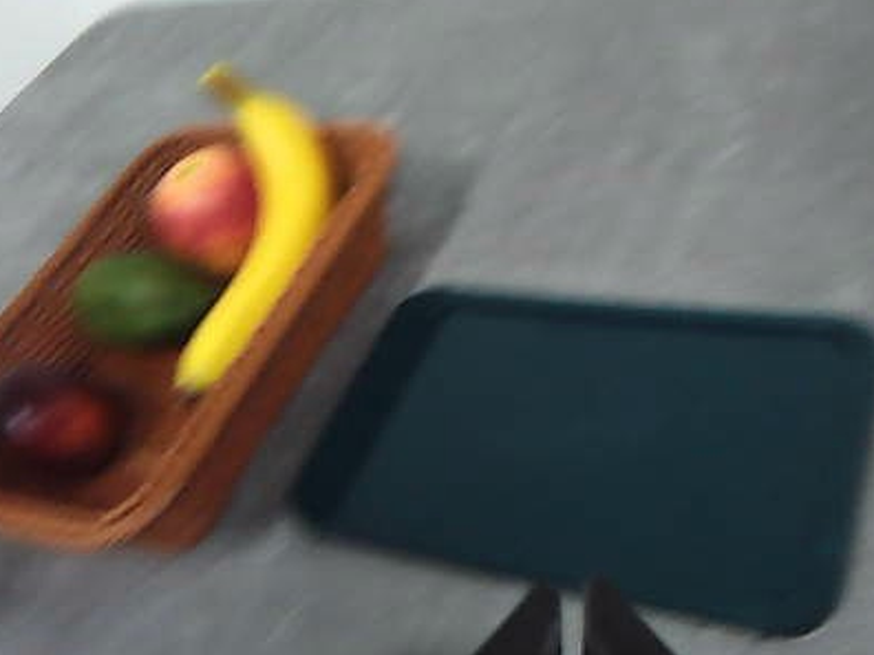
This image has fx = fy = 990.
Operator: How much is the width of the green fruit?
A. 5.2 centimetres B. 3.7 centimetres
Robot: A
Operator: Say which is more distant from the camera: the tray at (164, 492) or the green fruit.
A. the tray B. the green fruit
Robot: B
